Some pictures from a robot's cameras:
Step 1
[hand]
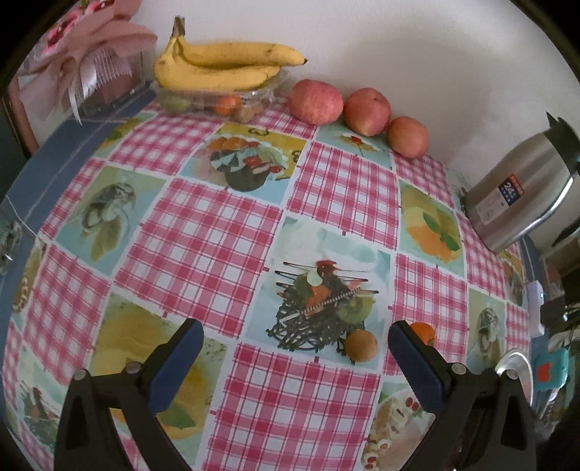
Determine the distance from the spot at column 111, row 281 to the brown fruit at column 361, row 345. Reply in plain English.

About 215 mm, straight-line.

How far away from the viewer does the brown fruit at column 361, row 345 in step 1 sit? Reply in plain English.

The camera is 151 mm from the brown fruit at column 361, row 345 in step 1.

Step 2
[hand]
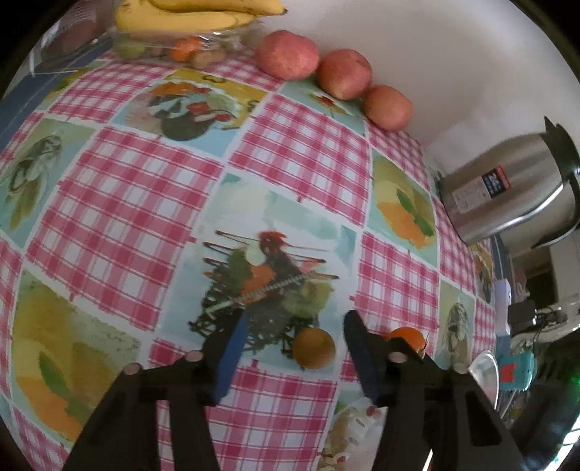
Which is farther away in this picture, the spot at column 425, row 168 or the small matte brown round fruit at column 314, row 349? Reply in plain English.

I think the spot at column 425, row 168.

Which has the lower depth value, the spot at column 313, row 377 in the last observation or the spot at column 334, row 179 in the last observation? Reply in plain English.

Going with the spot at column 313, row 377 in the last observation.

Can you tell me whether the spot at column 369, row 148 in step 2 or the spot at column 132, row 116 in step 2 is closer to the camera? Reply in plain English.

The spot at column 132, row 116 in step 2 is closest.

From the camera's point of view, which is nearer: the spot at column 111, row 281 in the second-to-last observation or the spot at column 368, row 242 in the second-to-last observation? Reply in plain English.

Closer: the spot at column 111, row 281 in the second-to-last observation

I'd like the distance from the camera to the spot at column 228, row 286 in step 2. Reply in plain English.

That's 128 mm.

